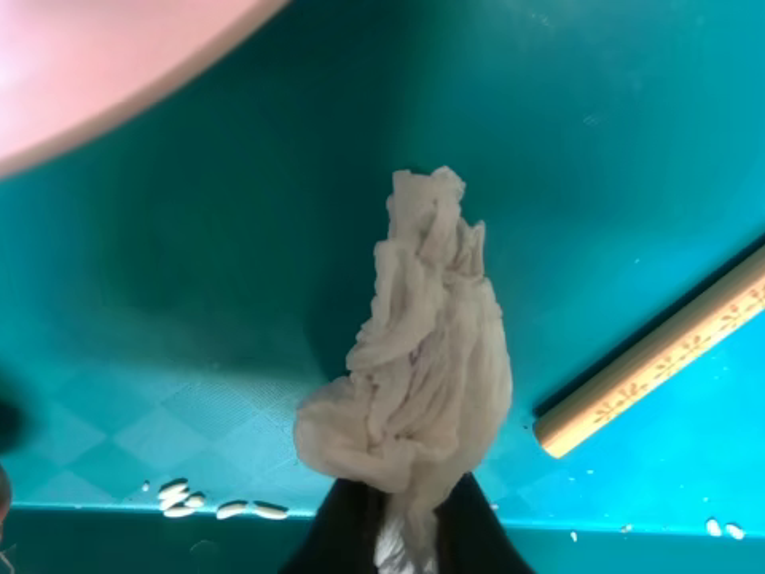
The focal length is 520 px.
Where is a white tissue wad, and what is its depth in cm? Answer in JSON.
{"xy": [396, 424], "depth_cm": 8.0}
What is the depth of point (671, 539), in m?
0.12
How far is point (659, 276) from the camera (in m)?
0.09
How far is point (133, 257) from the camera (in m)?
0.08
